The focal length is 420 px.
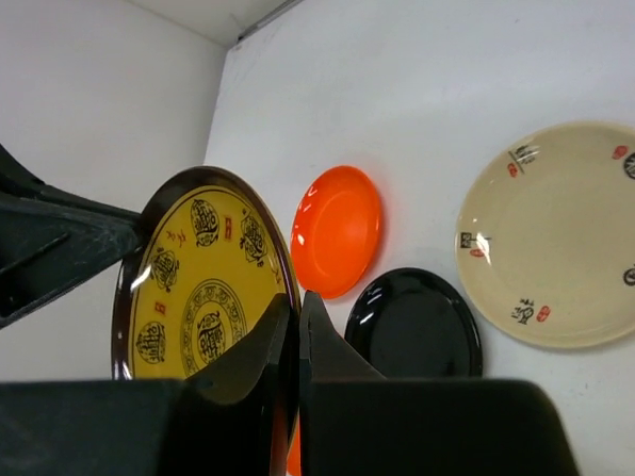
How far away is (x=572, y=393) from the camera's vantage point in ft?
0.878

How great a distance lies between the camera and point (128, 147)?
83.0cm

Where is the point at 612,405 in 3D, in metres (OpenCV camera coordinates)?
(0.178, 0.101, 0.250)

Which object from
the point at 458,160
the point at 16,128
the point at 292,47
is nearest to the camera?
the point at 458,160

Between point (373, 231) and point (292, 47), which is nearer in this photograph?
point (373, 231)

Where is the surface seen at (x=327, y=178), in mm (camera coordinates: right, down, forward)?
(12, -70, 499)

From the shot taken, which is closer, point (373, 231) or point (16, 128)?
point (373, 231)

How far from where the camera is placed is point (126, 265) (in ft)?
0.718

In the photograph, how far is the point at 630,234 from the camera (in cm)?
25.7

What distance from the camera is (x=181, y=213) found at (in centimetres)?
19.7

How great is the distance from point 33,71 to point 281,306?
84.2 centimetres

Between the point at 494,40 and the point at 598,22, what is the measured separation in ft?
0.269

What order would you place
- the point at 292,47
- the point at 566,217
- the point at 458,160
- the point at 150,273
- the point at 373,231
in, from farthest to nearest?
the point at 292,47 > the point at 373,231 > the point at 458,160 > the point at 566,217 > the point at 150,273

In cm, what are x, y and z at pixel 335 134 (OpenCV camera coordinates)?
(2.2, -12.8, 52.7)

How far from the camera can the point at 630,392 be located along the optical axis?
0.245m

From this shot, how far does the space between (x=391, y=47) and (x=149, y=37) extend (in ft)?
1.940

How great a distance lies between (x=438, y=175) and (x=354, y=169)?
0.337ft

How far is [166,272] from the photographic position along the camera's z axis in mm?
205

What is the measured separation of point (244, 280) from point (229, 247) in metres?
0.016

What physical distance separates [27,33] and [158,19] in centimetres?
23.6

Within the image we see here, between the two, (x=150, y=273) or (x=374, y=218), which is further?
(x=374, y=218)

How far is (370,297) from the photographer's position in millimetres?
401

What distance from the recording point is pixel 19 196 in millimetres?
227
